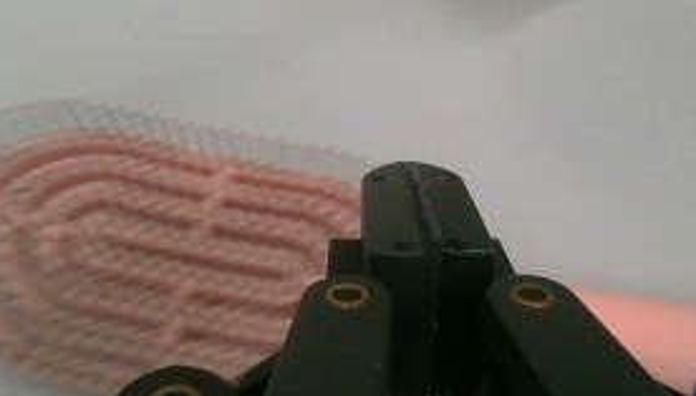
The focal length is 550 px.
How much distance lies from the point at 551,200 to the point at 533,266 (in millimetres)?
25

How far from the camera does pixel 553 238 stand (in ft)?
0.58

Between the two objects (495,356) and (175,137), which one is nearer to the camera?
(495,356)

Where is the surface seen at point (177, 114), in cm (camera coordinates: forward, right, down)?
(18.3, -5.7, -2.8)

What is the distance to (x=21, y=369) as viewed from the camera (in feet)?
0.47

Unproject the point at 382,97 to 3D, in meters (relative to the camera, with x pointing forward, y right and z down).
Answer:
(0.194, 0.012, -0.036)

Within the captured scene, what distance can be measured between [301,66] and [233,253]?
74 millimetres

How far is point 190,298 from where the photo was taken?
15.6 centimetres

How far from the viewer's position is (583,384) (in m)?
0.06

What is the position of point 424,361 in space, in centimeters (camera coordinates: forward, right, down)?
(8.1, 1.1, 2.4)

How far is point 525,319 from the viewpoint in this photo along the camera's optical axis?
0.231ft

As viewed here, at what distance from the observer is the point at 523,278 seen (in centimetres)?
8.0

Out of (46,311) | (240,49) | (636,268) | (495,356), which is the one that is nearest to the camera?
(495,356)

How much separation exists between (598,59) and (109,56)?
0.18m

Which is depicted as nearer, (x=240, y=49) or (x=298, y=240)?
(x=298, y=240)

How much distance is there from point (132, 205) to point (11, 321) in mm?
44

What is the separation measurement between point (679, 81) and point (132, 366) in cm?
21.8

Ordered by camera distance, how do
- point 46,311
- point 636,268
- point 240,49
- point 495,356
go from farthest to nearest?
point 240,49
point 636,268
point 46,311
point 495,356

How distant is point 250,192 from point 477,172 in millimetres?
76

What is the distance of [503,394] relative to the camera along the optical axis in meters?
0.07

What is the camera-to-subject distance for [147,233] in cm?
16.1

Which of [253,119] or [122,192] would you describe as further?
[253,119]

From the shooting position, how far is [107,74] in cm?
18.7
